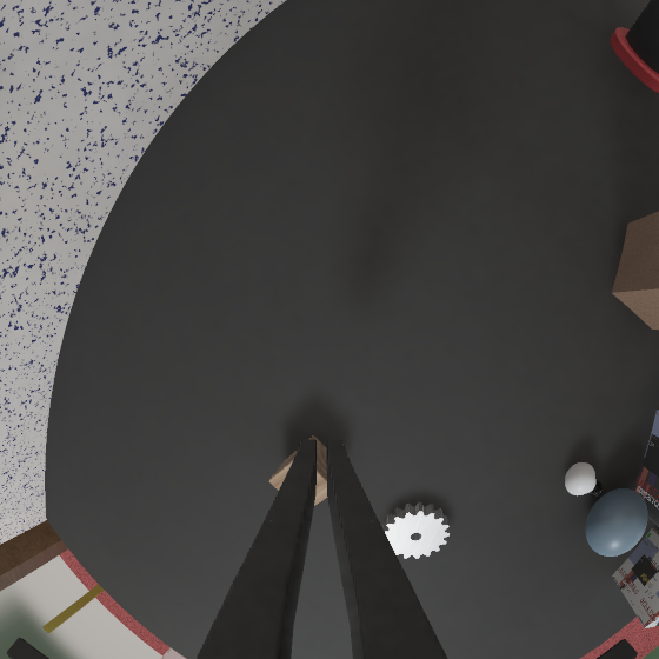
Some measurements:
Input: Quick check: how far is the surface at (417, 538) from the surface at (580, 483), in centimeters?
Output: 13 cm
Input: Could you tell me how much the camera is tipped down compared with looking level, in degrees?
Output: 77°
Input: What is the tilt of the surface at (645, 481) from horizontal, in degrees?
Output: 90°
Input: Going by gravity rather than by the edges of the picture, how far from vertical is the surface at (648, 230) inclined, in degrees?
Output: 0°
